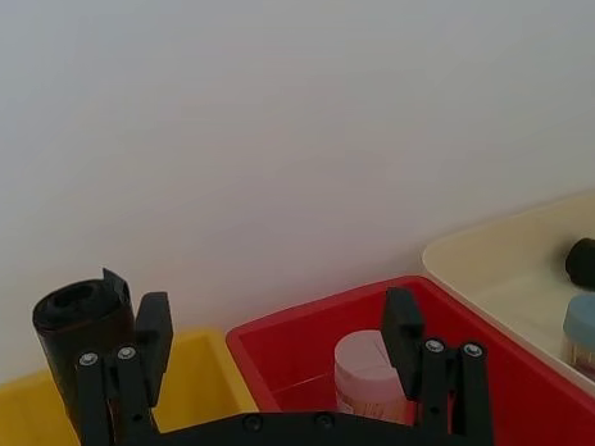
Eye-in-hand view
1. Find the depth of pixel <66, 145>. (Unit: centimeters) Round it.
32
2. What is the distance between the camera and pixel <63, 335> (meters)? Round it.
0.24
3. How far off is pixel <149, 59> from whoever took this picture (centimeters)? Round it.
32
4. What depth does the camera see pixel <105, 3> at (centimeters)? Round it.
30
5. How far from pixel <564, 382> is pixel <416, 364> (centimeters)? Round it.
22
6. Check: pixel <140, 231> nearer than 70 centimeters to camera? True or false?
true
